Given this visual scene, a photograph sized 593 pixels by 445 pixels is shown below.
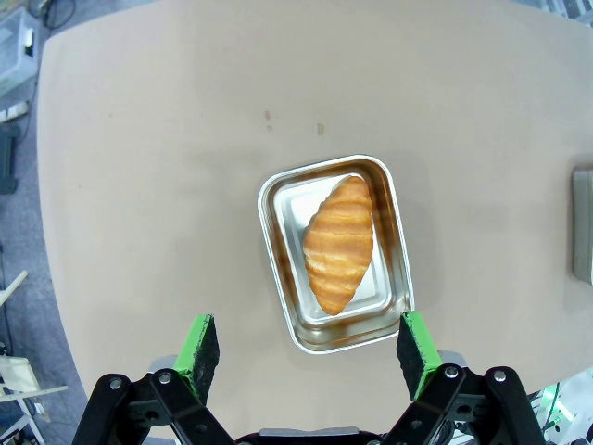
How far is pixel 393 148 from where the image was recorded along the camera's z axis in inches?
13.69

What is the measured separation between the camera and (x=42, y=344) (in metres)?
1.294

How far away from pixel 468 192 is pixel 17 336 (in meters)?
2.032

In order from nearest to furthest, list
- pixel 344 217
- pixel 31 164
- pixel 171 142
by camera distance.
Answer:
1. pixel 344 217
2. pixel 171 142
3. pixel 31 164

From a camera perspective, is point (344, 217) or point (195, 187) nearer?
point (344, 217)

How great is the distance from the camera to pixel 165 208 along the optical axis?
14.05 inches

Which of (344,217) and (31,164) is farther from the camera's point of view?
(31,164)

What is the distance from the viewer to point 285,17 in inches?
12.90

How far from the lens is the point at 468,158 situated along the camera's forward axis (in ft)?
1.143

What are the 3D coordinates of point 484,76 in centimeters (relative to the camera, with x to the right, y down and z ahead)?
(22.8, -18.2, 33.4)

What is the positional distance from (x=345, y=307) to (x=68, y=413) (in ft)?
6.264

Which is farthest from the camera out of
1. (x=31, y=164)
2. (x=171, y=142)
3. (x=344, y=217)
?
(x=31, y=164)

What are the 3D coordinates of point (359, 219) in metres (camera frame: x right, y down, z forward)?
(0.063, -0.008, 0.325)

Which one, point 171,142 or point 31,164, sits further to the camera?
point 31,164

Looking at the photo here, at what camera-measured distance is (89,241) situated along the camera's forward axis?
36.2 centimetres

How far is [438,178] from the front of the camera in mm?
352

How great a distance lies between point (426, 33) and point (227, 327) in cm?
41.8

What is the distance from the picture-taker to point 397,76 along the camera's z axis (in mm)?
337

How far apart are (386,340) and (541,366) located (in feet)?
0.929

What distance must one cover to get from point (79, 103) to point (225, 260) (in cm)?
27.3

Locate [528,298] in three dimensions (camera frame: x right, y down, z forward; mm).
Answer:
(315, 96, 372)

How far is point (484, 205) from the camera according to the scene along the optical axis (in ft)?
1.166

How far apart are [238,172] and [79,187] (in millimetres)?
206
